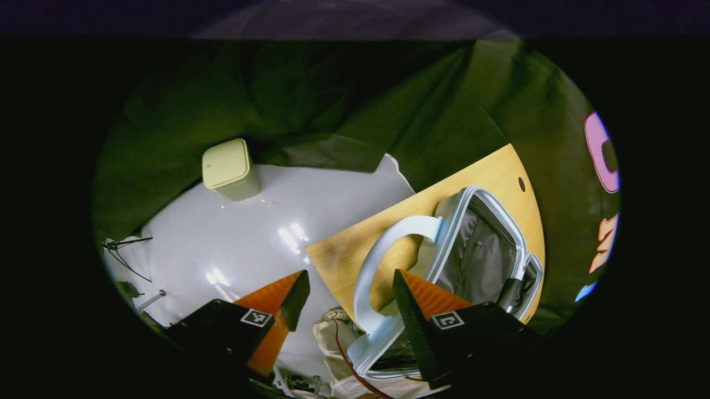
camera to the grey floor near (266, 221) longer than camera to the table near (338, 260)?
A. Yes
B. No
A
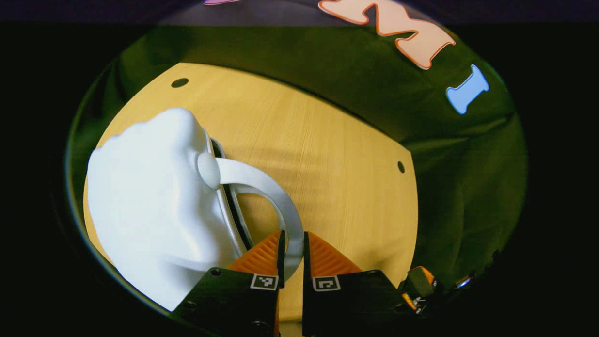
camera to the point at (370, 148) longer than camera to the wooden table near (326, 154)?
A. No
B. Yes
B
